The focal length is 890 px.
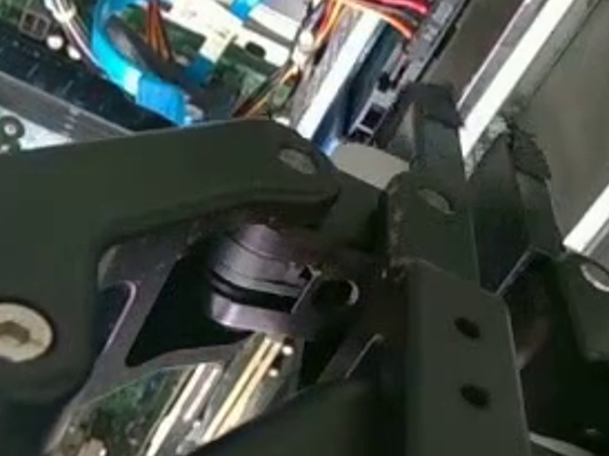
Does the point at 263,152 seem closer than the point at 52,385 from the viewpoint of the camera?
No

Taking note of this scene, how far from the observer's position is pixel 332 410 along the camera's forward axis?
82 millimetres

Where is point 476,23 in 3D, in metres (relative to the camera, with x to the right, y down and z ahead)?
(0.045, -0.053, 0.224)

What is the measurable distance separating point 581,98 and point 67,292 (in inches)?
11.45

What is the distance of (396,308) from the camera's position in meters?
0.095

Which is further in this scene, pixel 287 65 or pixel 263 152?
pixel 287 65

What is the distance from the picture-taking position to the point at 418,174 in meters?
0.126

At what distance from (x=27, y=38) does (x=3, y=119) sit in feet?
0.154

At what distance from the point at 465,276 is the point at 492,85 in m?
0.134

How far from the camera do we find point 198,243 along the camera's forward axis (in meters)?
0.104

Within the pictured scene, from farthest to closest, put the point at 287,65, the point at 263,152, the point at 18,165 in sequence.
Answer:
the point at 287,65 > the point at 263,152 > the point at 18,165

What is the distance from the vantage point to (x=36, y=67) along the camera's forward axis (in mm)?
377

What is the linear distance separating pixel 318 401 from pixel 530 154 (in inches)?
3.25

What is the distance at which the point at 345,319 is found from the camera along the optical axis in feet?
0.371

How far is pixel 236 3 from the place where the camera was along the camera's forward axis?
32.9cm

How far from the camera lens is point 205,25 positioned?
0.332 meters

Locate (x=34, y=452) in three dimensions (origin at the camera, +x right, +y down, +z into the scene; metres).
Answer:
(-0.020, 0.017, 0.071)

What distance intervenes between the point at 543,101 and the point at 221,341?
297 mm

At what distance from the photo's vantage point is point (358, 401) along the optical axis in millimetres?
85

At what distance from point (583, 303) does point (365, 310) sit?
0.108 feet

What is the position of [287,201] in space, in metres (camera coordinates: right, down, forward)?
(-0.002, -0.003, 0.107)

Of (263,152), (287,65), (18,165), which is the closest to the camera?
(18,165)

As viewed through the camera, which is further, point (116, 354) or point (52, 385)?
point (116, 354)
